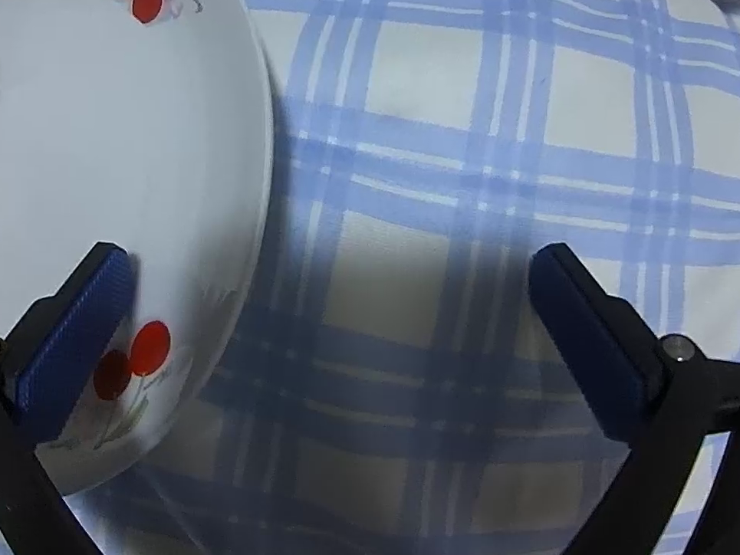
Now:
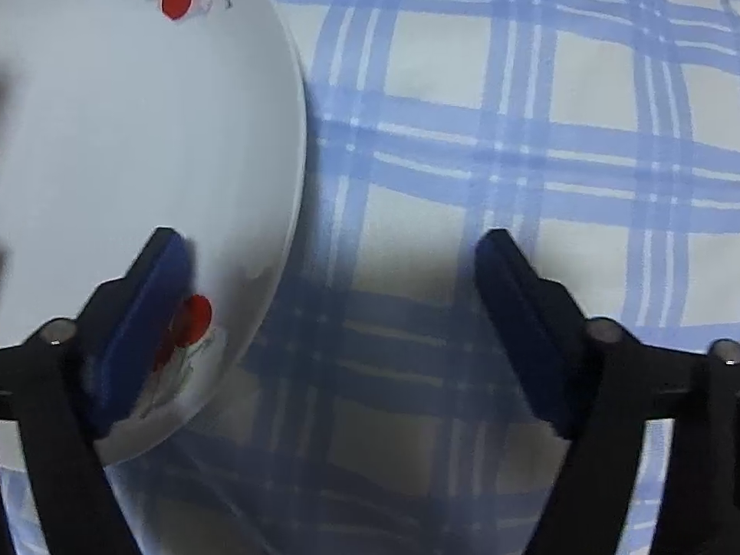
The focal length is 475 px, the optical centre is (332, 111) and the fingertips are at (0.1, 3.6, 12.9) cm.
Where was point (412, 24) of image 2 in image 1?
[398, 36]
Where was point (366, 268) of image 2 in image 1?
[338, 302]
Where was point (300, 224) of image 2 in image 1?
[265, 251]
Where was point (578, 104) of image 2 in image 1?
[574, 126]
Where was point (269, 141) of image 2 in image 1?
[237, 161]
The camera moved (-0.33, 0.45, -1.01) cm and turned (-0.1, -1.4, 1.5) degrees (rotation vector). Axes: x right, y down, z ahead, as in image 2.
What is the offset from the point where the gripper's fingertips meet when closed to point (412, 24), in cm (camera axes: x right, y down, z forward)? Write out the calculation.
In image 1: (398, 36)
Lens distortion: small
Without the rotation = (398, 36) rotated by (0.1, 1.4, -1.5) degrees = (408, 33)
Disparity in y = 33 - 24 = 9 px, too small to triangulate
Depth ≈ 14.4 cm
Right of the camera = (x - centre x) · depth / focal length = (412 - 332) · 14.4 / 475 = 2.4 cm
Down from the camera = (y - centre y) · depth / focal length = (24 - 111) · 14.4 / 475 = -2.6 cm
Offset = (right, down, depth) - fingertips = (2.4, -2.6, 14.4) - (0.1, 3.6, 12.9) = (2.3, -6.2, 1.5) cm
Would closing now pinch that exact spot? no
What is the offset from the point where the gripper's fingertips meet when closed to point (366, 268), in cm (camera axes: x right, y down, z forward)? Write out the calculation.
In image 1: (338, 302)
Lens distortion: too large to triangulate
Depth ≈ 11.5 cm
Right of the camera ≈ 0.9 cm
Down from the camera ≈ 4.0 cm
Offset = (right, down, depth) - fingertips = (0.9, 4.0, 11.5) - (0.1, 3.6, 12.9) = (0.8, 0.4, -1.4) cm
Would closing now pinch that exact spot? yes
